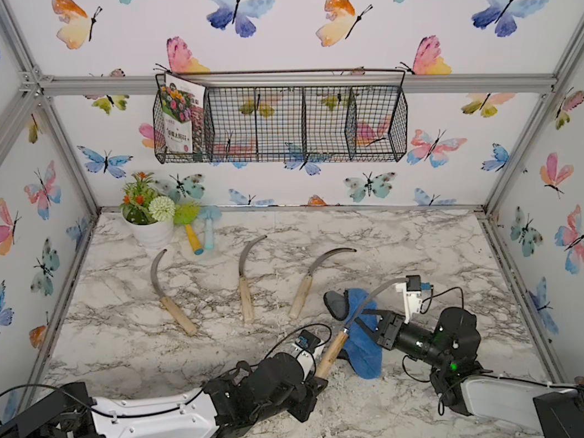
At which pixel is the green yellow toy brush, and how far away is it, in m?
(186, 215), 1.201 m
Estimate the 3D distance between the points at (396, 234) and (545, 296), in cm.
38.9
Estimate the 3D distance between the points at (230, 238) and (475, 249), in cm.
67.2
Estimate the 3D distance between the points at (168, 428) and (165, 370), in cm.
42.1
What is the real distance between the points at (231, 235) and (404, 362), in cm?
58.5
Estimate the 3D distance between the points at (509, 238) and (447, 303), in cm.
33.1
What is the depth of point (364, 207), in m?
1.26
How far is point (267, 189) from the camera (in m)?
1.23
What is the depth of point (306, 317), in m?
1.00
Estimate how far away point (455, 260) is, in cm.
111.5
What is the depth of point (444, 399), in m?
0.69
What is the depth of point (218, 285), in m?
1.07
